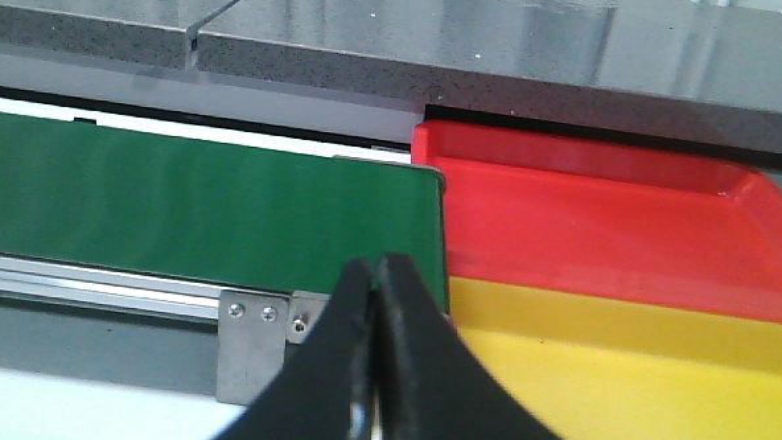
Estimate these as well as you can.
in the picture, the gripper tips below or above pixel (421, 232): below
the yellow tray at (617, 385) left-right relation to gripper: right
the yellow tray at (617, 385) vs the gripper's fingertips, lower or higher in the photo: lower
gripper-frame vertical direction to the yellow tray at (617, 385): down
